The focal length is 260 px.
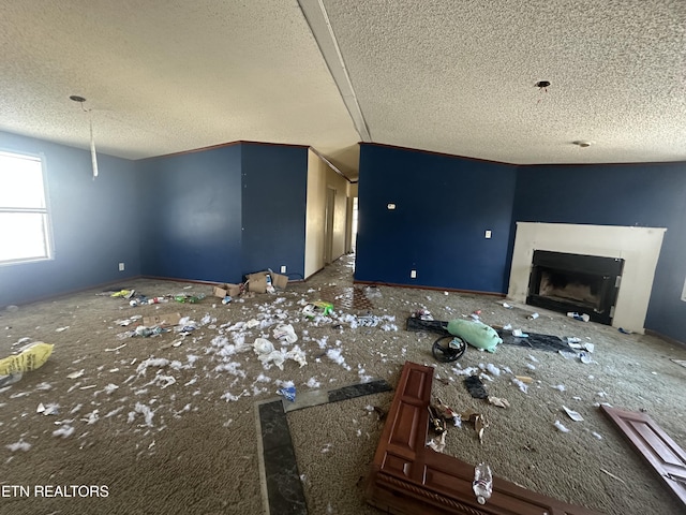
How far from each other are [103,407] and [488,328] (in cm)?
308

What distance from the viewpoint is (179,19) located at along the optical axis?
145cm

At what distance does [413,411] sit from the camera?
5.16ft

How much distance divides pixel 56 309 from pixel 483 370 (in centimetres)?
484

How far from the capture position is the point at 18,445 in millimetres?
1331

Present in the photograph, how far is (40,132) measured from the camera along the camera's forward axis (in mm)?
3223

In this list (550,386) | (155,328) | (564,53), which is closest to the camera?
(564,53)

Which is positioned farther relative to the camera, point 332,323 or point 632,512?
point 332,323

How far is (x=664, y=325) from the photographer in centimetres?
306

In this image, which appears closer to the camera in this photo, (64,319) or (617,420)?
(617,420)

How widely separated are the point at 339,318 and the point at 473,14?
108 inches

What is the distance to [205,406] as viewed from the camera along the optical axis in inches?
64.7

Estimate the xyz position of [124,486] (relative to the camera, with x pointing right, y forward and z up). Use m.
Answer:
(-0.96, 1.15, -1.01)

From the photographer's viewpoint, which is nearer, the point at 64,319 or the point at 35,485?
the point at 35,485

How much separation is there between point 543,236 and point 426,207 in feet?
5.83

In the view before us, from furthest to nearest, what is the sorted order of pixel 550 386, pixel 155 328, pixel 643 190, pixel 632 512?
pixel 643 190 > pixel 155 328 > pixel 550 386 > pixel 632 512

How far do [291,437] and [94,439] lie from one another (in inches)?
40.8

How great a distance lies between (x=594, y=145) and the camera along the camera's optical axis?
9.52 ft

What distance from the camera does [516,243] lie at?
420cm

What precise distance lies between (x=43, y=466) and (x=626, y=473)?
2.85 m

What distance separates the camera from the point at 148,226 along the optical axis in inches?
192

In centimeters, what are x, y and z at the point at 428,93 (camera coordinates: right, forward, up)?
(71, 218, 137)

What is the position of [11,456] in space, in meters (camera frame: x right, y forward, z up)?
(-1.63, 1.27, -0.98)
